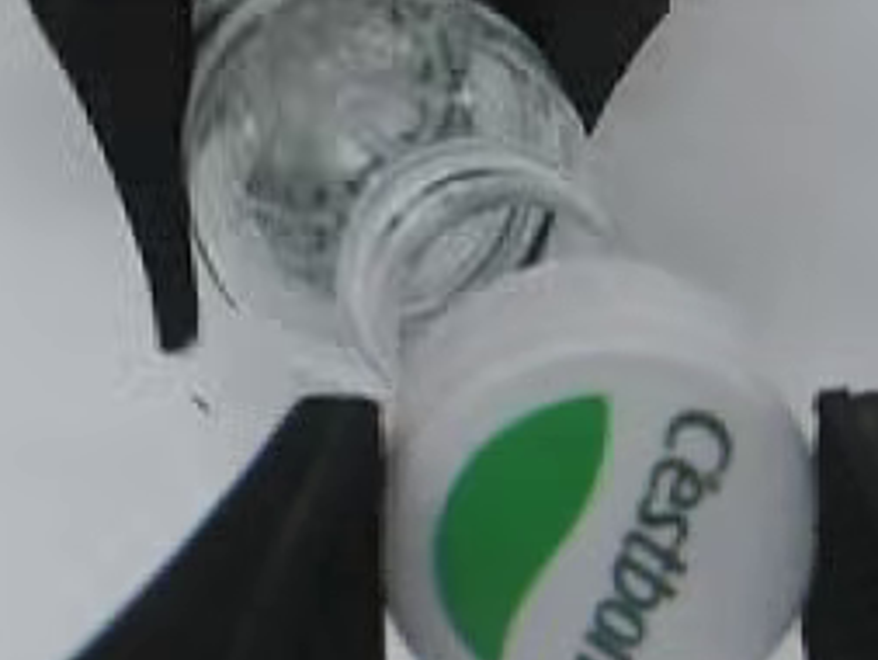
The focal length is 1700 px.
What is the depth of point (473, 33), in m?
0.237
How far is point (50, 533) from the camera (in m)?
0.342
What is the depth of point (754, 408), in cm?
10.9
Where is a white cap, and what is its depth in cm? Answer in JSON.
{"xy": [602, 477], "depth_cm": 10.9}
